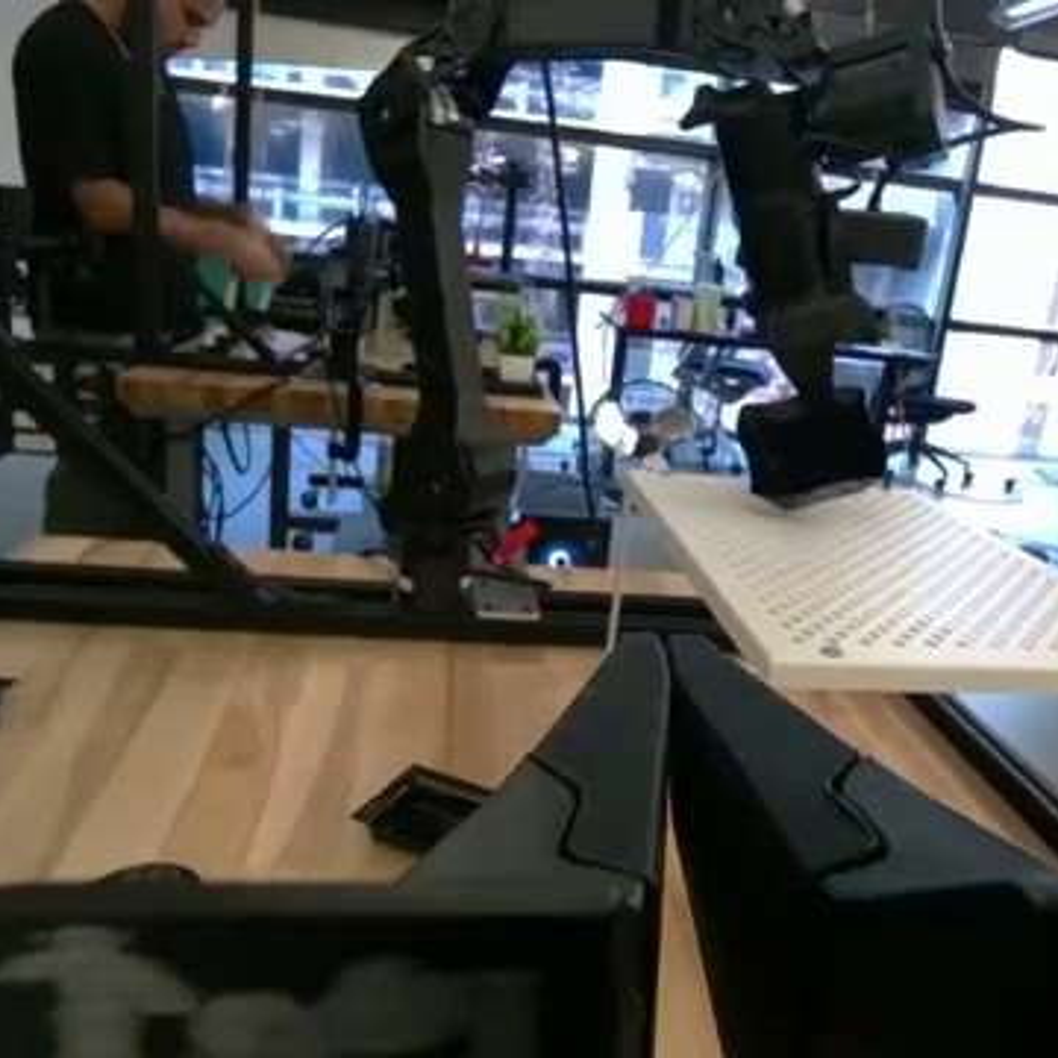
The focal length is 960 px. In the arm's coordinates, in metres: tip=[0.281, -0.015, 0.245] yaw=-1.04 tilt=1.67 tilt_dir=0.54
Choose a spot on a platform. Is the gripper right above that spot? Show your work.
Platform: at (950, 601)
Where the gripper would land: below the image
Gap right in the image: about 0.178 m
Gap up in the image: about 0.363 m
Image right, in the arm's axes = (cos(yaw), sin(yaw)) = (cos(-1.04), sin(-1.04)) = (0.506, -0.862)
Image up, in the arm's axes = (-sin(yaw), cos(yaw)) = (0.862, 0.506)
Move = gap right * image right + gap up * image up = 0.178 * (0.506, -0.862) + 0.363 * (0.862, 0.506) = (0.403, 0.030) m
New position = tip + move = (0.281, -0.015) + (0.403, 0.030) = (0.684, 0.015) m
Length of the move = sqrt(0.403^2 + 0.030^2) = 0.404 m
Lined up (within 0.02 m)? 0.404 >= 0.02, so no
